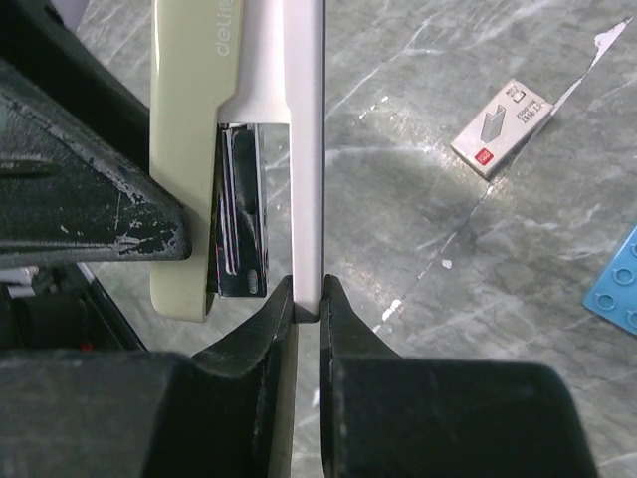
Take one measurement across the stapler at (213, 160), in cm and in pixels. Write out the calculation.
True span: about 4.4 cm
Edges: (150, 160), (324, 161)
Apparent span = sqrt((324 - 150)^2 + (161 - 160)^2) = 174 px
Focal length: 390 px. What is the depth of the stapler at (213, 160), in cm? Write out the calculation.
Depth = focal length * true span / apparent span = 390 * 4.4 / 174 = 9.9 cm
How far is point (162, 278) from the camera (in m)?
0.111
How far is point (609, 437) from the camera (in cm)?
21.8
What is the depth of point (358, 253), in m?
0.292
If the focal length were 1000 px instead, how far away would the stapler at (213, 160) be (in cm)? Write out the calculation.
Depth = focal length * true span / apparent span = 1000 * 4.4 / 174 = 25.3 cm
